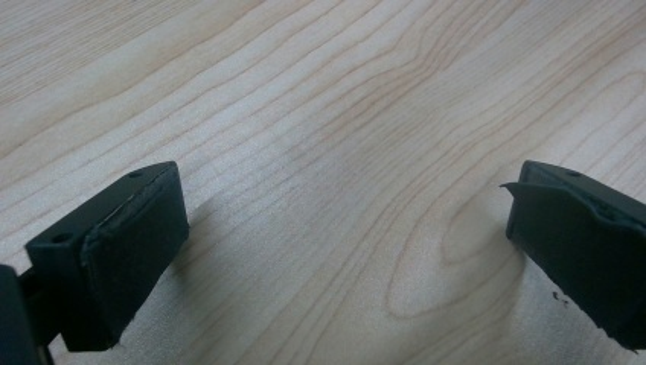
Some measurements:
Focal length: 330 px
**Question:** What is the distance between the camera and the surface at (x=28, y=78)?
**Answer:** Its depth is about 11.7 centimetres.

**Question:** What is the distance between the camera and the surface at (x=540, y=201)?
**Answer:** Its depth is about 7.5 centimetres.

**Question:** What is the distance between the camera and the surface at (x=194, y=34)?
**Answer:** Its depth is about 12.5 centimetres.

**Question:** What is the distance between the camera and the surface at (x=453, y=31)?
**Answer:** Its depth is about 12.6 centimetres.

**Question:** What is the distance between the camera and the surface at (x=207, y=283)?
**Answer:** Its depth is about 9.2 centimetres.

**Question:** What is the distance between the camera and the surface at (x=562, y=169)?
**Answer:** Its depth is about 7.7 centimetres.

